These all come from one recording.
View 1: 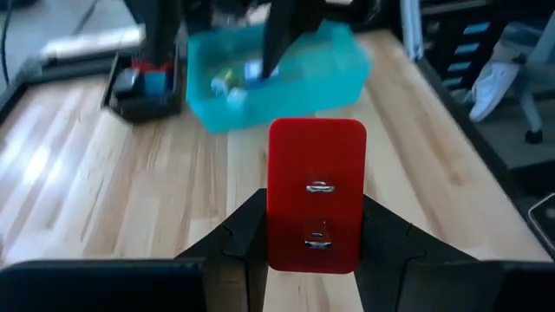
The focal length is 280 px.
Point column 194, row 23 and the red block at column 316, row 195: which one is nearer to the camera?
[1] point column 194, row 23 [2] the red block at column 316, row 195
2
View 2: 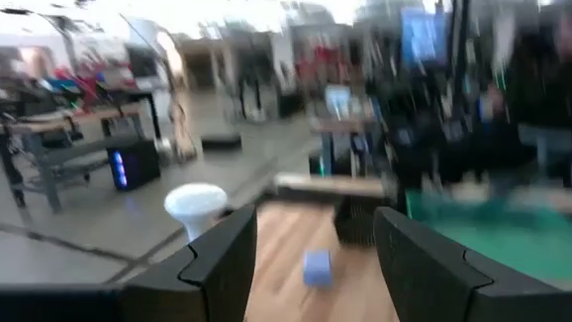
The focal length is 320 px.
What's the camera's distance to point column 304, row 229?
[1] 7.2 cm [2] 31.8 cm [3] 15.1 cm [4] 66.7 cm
4
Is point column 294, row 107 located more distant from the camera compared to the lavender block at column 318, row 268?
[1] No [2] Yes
2
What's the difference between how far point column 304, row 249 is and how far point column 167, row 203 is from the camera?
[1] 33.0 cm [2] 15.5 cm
2
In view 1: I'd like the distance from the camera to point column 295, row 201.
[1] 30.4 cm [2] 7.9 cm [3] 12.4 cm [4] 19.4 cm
2
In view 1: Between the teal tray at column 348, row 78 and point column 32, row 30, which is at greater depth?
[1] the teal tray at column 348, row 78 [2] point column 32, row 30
2
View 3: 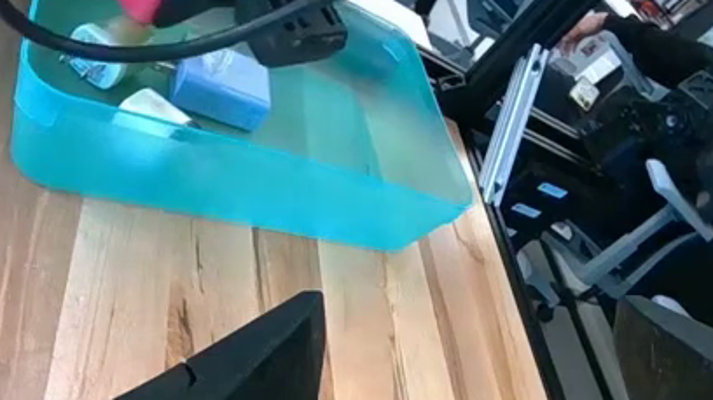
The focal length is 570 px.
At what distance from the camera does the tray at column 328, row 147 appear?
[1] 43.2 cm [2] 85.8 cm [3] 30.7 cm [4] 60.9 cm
1
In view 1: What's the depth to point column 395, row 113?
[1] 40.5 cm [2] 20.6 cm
1
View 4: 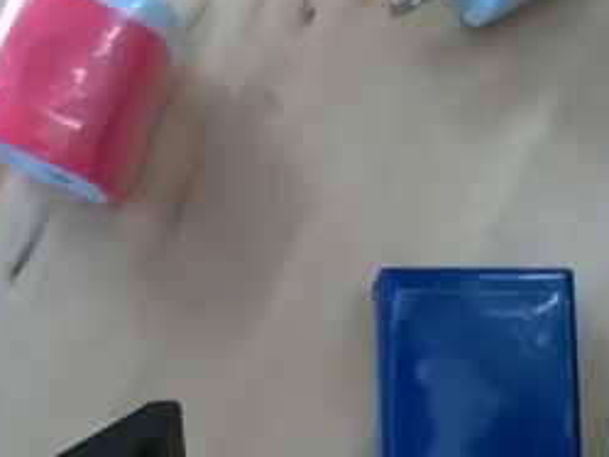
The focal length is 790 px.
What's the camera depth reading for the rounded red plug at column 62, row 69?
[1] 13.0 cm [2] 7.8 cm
1
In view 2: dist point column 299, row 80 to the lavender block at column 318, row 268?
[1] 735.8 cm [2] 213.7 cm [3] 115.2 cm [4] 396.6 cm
4
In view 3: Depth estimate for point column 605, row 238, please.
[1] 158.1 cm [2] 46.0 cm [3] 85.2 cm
1
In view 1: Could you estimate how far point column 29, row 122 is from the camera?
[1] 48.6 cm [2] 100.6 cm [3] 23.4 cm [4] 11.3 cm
1
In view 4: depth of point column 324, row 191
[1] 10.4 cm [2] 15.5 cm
2
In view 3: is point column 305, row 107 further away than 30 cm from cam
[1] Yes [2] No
1
